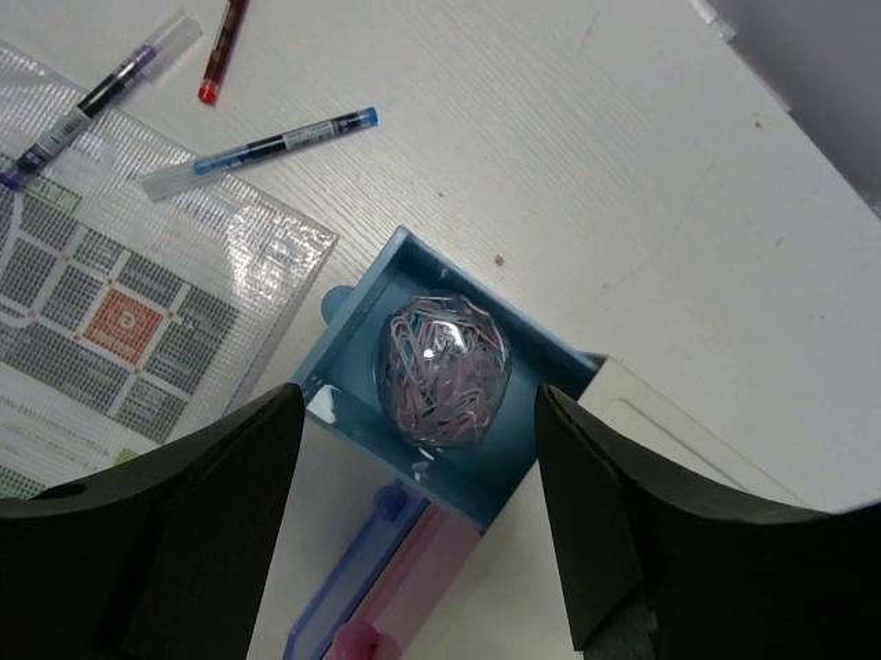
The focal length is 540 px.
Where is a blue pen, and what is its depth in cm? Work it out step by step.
Position in the image: (160, 184)
Edges: (145, 190), (376, 113)
Span in the image = √((376 - 145)² + (190 - 113)²) = 243 px
Physical span ≈ 14.3 cm
Distance from the camera = focal length · physical span / span in the image = 540 · 14.3 / 243 = 31.8 cm
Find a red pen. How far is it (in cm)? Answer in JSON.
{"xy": [209, 90], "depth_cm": 31.3}
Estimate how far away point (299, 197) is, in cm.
32.7
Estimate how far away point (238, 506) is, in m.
0.104
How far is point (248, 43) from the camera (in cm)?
32.0
